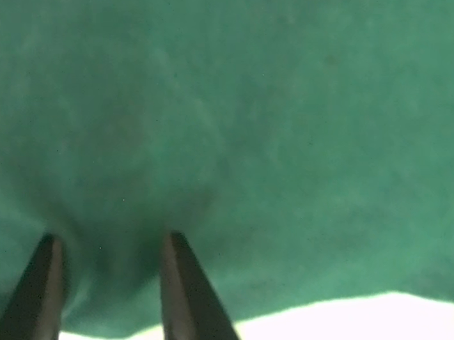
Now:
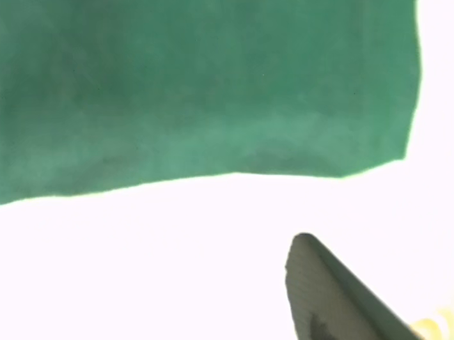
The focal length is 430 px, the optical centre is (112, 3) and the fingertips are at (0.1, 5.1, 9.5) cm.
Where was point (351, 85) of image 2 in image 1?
out of view
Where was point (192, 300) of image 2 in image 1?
out of view
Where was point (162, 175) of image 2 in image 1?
[313, 299]
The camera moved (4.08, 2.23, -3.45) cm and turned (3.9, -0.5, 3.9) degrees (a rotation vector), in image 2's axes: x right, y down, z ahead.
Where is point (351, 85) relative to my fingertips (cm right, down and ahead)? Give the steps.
Same point in image 1: out of view, so can't triangulate
Estimated depth: about 14.3 cm
Right of the camera: about 8.0 cm
Down from the camera: about 2.5 cm
Offset = (right, down, depth) - fingertips = (8.0, 2.5, 14.3) - (0.1, 5.1, 9.5) = (7.9, -2.6, 4.8) cm
If I closed now, would that point be between the fingertips? no
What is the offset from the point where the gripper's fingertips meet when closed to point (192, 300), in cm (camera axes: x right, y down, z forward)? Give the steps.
Same point in image 1: out of view, so can't triangulate
Estimated depth: about 15.4 cm
Right of the camera: about 2.9 cm
Down from the camera: about 9.9 cm
Offset = (right, down, depth) - fingertips = (2.9, 9.9, 15.4) - (0.1, 5.1, 9.5) = (2.8, 4.8, 5.9) cm
If I closed now, would that point be between the fingertips? no
